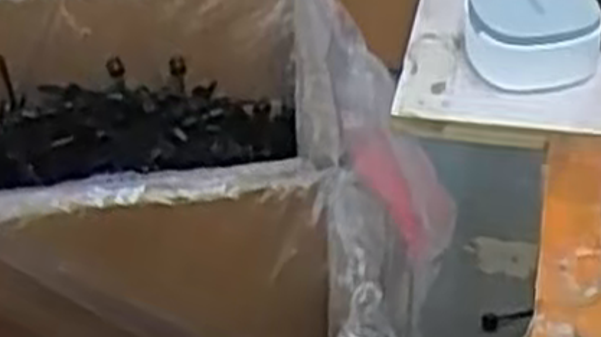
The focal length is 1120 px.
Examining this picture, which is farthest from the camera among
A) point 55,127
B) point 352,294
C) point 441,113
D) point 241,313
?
point 55,127

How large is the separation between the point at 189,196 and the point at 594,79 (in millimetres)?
427

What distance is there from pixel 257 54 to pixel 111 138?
167 mm

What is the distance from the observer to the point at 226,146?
1043mm

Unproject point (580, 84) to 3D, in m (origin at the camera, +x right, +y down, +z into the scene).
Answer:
(0.115, -0.035, 0.453)

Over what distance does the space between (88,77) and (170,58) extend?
84 millimetres

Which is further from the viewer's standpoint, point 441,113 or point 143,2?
point 143,2

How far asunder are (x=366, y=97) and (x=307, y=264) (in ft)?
0.921

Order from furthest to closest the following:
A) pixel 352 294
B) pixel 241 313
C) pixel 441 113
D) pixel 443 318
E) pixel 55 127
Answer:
pixel 443 318
pixel 55 127
pixel 241 313
pixel 352 294
pixel 441 113

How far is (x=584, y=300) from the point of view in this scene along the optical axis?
0.361m

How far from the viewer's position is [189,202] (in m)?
0.825

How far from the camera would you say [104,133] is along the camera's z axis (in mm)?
1057

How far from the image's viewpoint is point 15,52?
44.31 inches

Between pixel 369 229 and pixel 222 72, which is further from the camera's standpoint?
pixel 222 72

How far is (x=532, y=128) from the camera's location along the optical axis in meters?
0.436

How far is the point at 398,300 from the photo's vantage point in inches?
32.60

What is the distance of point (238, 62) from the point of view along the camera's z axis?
44.16 inches

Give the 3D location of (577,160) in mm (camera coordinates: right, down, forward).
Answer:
(105, -3, 417)

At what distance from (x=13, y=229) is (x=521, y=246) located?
74.8 cm

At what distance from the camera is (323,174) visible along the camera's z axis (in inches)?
32.19

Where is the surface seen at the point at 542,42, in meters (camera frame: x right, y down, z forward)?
(0.097, -0.050, 0.440)

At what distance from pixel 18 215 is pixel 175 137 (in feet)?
0.751

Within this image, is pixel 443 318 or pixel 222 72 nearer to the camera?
pixel 222 72
